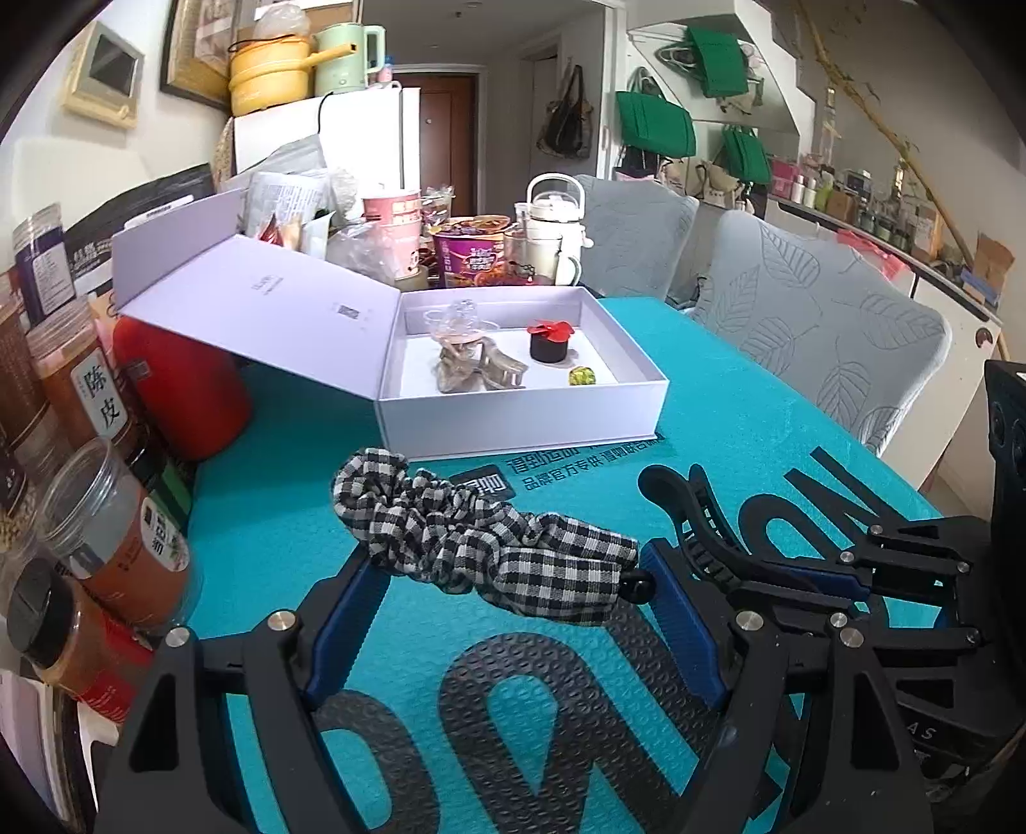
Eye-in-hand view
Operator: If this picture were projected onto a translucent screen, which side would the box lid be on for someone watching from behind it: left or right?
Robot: right
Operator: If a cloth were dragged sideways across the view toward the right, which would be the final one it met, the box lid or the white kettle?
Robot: the white kettle
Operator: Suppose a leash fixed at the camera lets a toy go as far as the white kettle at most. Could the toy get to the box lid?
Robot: yes
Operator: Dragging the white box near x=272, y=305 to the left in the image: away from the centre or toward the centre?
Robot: away from the centre
